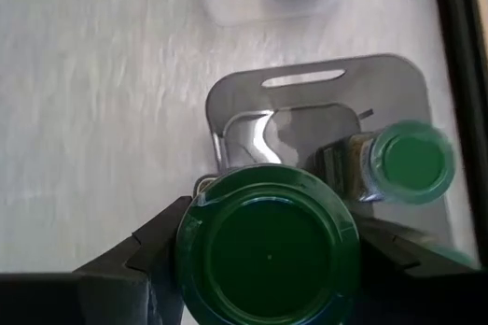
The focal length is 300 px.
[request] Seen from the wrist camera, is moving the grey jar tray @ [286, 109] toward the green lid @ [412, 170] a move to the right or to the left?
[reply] Right
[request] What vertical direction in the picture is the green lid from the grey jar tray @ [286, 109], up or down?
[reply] Down
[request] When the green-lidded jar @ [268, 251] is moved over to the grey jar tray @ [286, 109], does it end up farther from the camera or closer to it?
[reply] Farther
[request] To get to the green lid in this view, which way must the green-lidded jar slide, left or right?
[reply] Right
